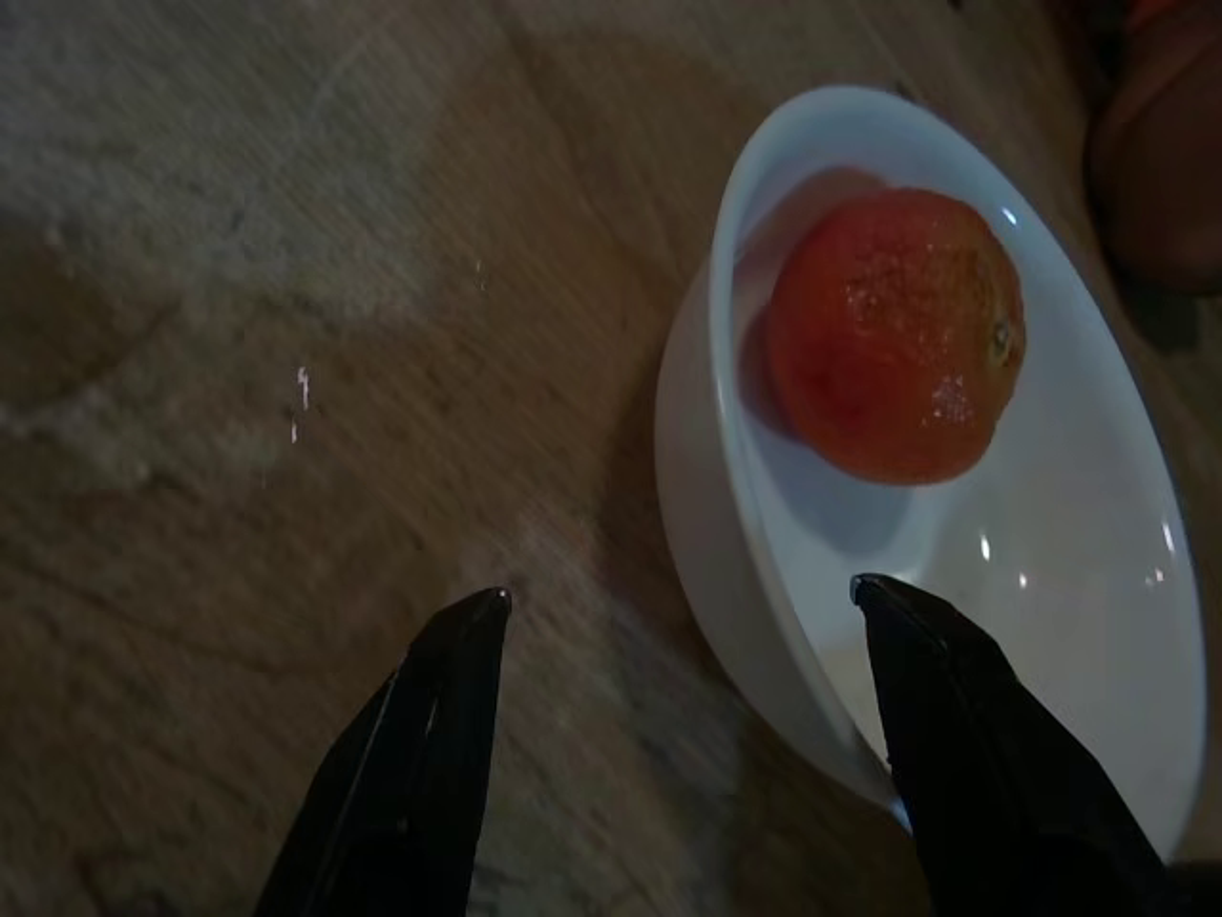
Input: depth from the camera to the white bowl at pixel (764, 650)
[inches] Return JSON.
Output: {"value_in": 4.4}
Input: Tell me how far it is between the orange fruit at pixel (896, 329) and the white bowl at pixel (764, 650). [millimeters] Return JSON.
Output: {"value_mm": 70}
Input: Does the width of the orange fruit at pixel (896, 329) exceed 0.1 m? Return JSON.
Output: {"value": false}
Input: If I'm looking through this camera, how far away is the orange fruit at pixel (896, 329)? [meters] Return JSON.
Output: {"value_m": 0.145}
